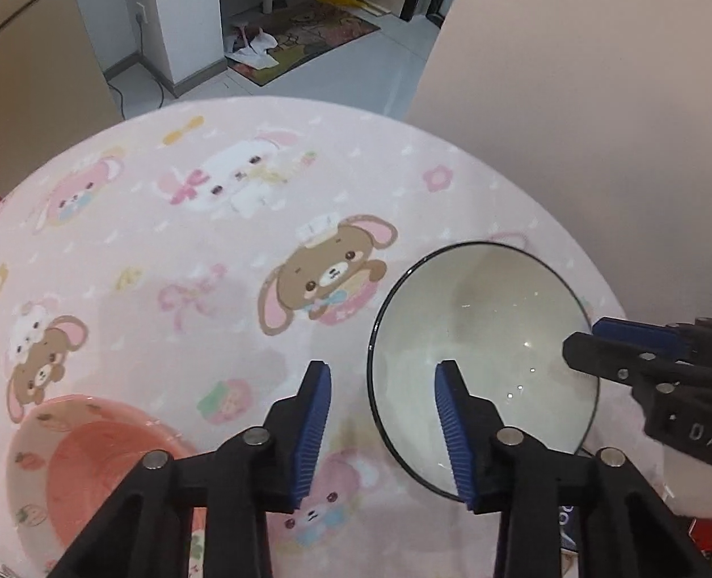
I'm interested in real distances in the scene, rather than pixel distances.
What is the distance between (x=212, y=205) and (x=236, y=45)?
1519mm

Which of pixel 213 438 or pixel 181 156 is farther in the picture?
pixel 181 156

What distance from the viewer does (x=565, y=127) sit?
0.911 ft

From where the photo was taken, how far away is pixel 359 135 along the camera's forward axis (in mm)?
238

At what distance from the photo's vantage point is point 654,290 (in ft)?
0.991

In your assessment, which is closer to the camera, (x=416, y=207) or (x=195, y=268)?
(x=195, y=268)

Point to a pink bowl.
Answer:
[99,470]

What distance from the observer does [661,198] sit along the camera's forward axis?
23.6cm

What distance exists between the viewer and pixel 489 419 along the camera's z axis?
84 mm

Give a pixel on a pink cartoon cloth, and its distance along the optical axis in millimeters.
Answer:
(200, 250), 194 millimeters

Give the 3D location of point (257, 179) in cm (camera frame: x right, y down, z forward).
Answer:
(-6.5, -7.1, 21.4)

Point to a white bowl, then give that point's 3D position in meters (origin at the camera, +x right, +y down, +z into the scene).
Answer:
(483, 351), at (0.067, 0.034, 0.174)

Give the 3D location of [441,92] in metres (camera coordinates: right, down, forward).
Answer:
(0.100, -0.238, 0.365)

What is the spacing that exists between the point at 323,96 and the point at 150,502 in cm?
137.7

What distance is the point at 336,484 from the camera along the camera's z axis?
0.536 feet

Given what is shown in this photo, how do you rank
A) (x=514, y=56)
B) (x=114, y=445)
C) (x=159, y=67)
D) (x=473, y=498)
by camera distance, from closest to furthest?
(x=473, y=498) → (x=114, y=445) → (x=514, y=56) → (x=159, y=67)

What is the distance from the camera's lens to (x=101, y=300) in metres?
0.174

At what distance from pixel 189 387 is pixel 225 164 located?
14.5 cm

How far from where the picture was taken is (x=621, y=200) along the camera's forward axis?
0.277 meters

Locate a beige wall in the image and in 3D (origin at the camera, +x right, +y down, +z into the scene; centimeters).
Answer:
[638,96], at (24.3, -16.8, 19.3)

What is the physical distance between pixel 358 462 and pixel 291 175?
17.9 cm
